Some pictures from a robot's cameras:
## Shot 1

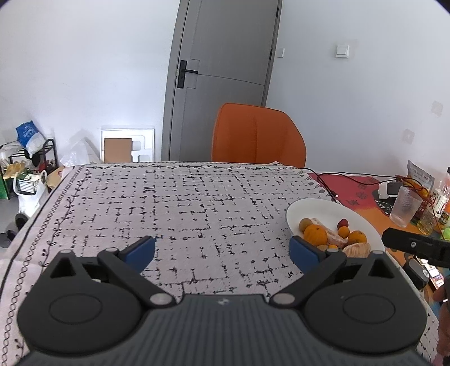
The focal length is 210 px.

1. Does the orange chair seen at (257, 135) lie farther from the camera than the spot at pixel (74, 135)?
nope
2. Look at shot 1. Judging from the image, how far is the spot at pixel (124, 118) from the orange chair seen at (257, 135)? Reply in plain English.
A straight line from the spot at pixel (124, 118) to the orange chair seen at (257, 135) would be 1.19 metres long.
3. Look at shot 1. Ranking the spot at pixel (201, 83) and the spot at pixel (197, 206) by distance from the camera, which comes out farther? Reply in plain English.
Looking at the spot at pixel (201, 83) and the spot at pixel (197, 206), the one further back is the spot at pixel (201, 83).
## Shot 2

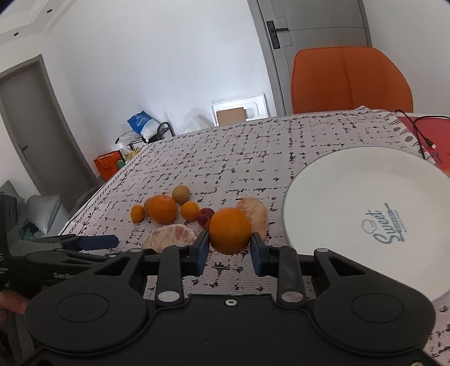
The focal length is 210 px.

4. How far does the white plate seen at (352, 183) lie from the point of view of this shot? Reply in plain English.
The distance from the camera to the white plate seen at (352, 183) is 0.22 metres.
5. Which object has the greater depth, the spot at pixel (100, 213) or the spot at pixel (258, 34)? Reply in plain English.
Comparing the spot at pixel (258, 34) and the spot at pixel (100, 213), the more distant object is the spot at pixel (258, 34).
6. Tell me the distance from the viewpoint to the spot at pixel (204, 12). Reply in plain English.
The depth of the spot at pixel (204, 12) is 1.24 metres.
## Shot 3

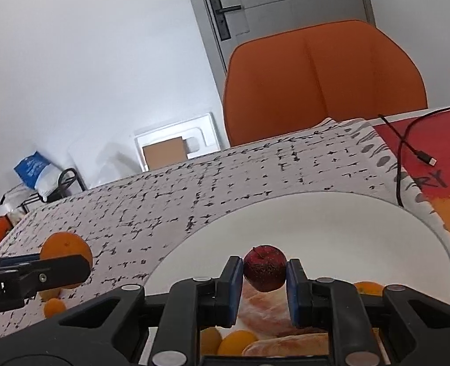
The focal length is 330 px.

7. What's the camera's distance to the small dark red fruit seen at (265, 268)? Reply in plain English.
The distance from the camera to the small dark red fruit seen at (265, 268) is 0.13 metres.
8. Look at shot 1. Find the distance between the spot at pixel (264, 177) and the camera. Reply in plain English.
Judging by eye, the spot at pixel (264, 177) is 0.55 metres from the camera.
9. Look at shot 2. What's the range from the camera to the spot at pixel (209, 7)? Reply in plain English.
Seen from the camera, the spot at pixel (209, 7) lies at a depth of 1.21 metres.
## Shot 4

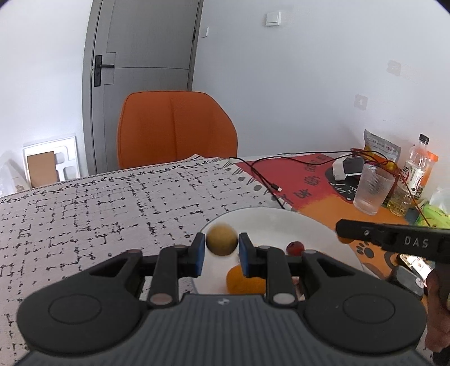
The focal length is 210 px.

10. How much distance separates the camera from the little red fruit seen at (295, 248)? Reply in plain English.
The scene depth at the little red fruit seen at (295, 248) is 0.25 metres.
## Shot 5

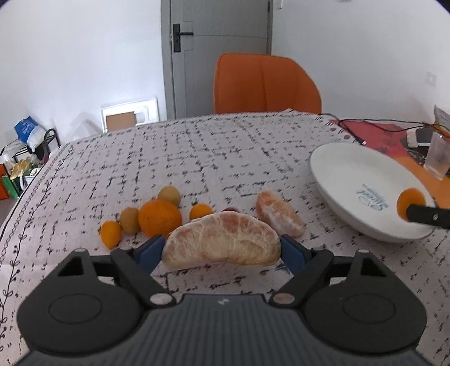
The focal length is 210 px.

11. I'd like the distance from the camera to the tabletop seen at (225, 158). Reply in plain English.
The estimated depth of the tabletop seen at (225, 158) from the camera is 0.31 metres.
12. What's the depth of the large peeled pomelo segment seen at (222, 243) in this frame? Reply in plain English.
The large peeled pomelo segment seen at (222, 243) lies at roughly 0.13 metres from the camera.
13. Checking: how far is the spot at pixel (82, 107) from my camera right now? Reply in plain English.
The spot at pixel (82, 107) appears at a camera distance of 1.32 metres.
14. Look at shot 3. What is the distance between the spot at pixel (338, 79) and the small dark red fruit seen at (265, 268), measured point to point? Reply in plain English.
The estimated distance from the small dark red fruit seen at (265, 268) to the spot at pixel (338, 79) is 0.71 metres.
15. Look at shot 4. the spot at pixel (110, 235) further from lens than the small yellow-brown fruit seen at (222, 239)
yep
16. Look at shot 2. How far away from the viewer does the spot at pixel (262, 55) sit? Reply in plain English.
From the lens, the spot at pixel (262, 55) is about 1.39 metres away.
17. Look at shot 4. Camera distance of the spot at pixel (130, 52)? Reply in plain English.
The spot at pixel (130, 52) has a depth from the camera of 1.18 metres.
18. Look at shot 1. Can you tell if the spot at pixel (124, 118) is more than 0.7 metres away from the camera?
yep
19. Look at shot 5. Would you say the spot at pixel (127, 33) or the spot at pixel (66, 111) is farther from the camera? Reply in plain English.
Of the spot at pixel (127, 33) and the spot at pixel (66, 111), the more distant from the viewpoint is the spot at pixel (66, 111).
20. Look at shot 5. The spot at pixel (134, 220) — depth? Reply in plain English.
From where the picture was taken, the spot at pixel (134, 220) is about 0.19 metres away.
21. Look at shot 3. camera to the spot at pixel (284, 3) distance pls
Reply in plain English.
The spot at pixel (284, 3) has a depth from the camera of 1.45 metres.
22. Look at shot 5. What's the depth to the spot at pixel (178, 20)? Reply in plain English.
The distance between the lens and the spot at pixel (178, 20) is 1.15 metres.
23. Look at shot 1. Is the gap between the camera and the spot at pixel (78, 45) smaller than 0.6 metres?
nope
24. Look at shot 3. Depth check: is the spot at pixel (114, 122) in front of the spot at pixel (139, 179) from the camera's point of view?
nope
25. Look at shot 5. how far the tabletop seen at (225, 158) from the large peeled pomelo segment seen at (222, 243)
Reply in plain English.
The direct distance between the tabletop seen at (225, 158) and the large peeled pomelo segment seen at (222, 243) works out to 0.20 metres.
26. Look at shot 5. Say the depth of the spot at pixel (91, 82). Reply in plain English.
The spot at pixel (91, 82) is at a depth of 1.23 metres.
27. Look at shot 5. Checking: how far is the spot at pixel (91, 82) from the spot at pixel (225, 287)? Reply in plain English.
A straight line from the spot at pixel (91, 82) to the spot at pixel (225, 287) would be 1.74 metres long.
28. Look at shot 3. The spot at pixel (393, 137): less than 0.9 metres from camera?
yep
